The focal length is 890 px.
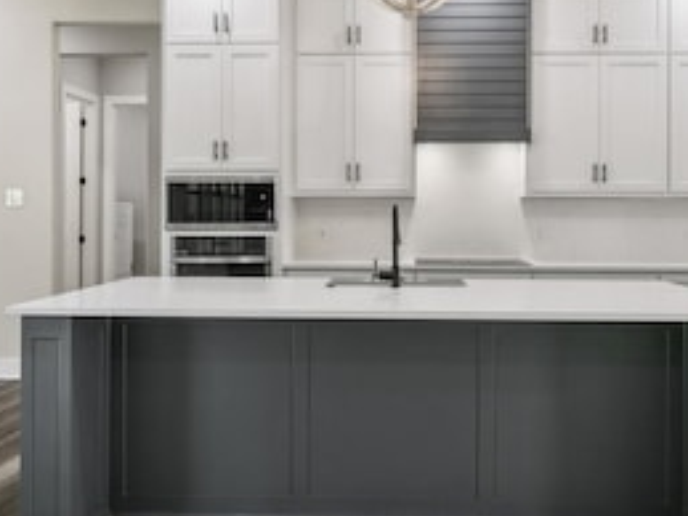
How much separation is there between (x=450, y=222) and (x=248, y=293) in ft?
8.99

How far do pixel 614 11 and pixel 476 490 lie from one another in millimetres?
3482

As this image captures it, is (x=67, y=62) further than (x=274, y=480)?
Yes

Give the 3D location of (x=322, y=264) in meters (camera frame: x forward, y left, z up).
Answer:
(5.51, 0.12, -0.03)

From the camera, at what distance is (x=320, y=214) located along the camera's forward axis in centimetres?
596

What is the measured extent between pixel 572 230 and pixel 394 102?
4.89ft

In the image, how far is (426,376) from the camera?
3.40 m

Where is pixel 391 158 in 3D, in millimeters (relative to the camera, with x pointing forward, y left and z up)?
(5634, -311, 639)

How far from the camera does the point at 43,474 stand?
126 inches

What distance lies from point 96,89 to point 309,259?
3.53 meters

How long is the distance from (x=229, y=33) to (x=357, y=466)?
120 inches

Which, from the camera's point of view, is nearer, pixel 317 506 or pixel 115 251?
pixel 317 506

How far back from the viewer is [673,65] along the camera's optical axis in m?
5.55

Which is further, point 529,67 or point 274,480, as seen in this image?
point 529,67

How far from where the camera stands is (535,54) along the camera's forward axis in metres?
5.59

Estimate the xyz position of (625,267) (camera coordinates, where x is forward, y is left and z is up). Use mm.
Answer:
(5376, -1726, -53)

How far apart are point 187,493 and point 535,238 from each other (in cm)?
324

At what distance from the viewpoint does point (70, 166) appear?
776cm

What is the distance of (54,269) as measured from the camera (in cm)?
644

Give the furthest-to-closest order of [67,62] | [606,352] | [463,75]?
[67,62] → [463,75] → [606,352]

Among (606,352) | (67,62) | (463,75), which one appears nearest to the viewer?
(606,352)

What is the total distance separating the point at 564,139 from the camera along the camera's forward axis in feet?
18.4

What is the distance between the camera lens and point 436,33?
5.55 metres
